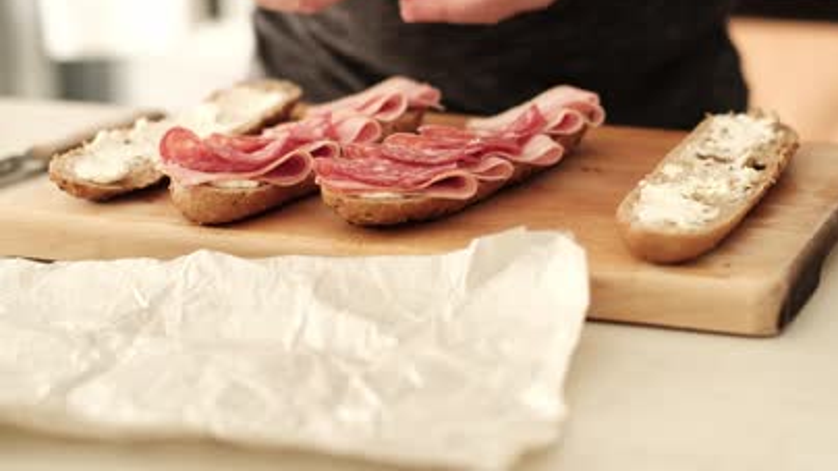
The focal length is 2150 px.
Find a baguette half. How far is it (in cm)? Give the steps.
Position in the image: (422, 202)
Opposite edges: (341, 216), (581, 140)
Size in pixels = √((581 − 341)² + (216 − 140)²) = 252 px
Actual size ≈ 14.6 cm
Depth = focal length × actual size ÷ size in pixels = 2150 × 14.6 ÷ 252 = 124.6 cm
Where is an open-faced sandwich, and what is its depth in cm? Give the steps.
Position in the image: (455, 160)
Opposite edges: (324, 200), (602, 113)
Size in pixels = √((602 − 324)² + (200 − 113)²) = 291 px
Actual size ≈ 17.5 cm
Depth = focal length × actual size ÷ size in pixels = 2150 × 17.5 ÷ 291 = 129.3 cm
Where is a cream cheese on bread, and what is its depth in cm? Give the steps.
Position in the image: (150, 133)
Opposite edges: (73, 169), (283, 92)
Size in pixels = √((283 − 73)² + (169 − 92)²) = 224 px
Actual size ≈ 14.5 cm
Depth = focal length × actual size ÷ size in pixels = 2150 × 14.5 ÷ 224 = 139.2 cm
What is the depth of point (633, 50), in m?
1.584
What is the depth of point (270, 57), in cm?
167.7
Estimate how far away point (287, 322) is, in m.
1.120
